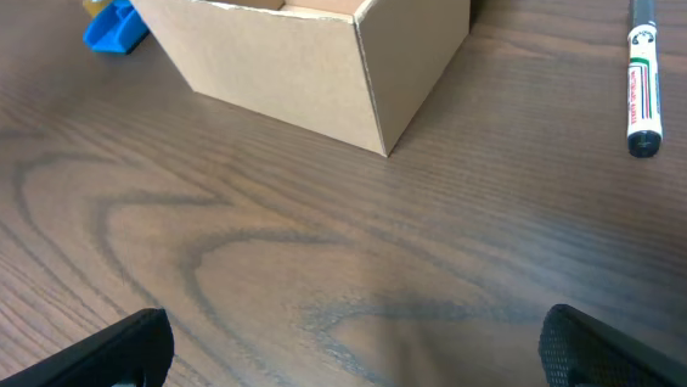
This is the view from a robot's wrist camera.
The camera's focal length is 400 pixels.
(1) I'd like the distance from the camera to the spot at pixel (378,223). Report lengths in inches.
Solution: The depth is 9.0 inches.
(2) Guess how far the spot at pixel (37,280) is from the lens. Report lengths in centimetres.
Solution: Close to 26.4 centimetres.
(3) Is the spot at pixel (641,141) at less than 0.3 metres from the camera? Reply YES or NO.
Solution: YES.
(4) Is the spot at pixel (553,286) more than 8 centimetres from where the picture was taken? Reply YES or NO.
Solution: YES.
